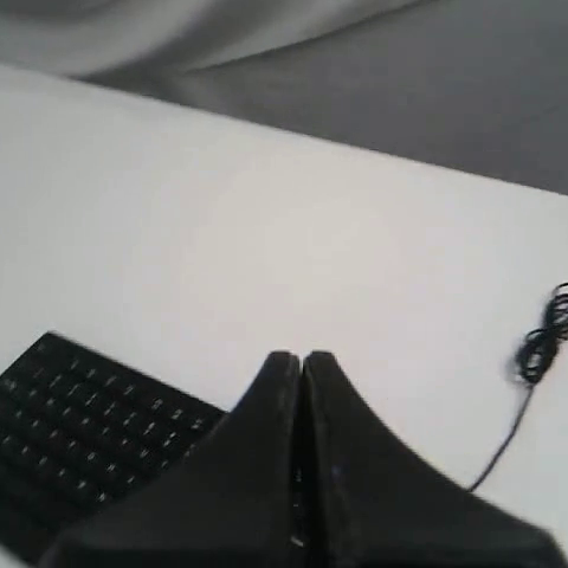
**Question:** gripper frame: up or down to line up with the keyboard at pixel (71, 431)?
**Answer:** down

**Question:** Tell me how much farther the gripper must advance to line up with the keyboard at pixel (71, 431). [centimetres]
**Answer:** 25.8

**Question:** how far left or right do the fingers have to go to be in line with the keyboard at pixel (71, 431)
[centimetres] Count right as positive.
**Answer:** -16.0

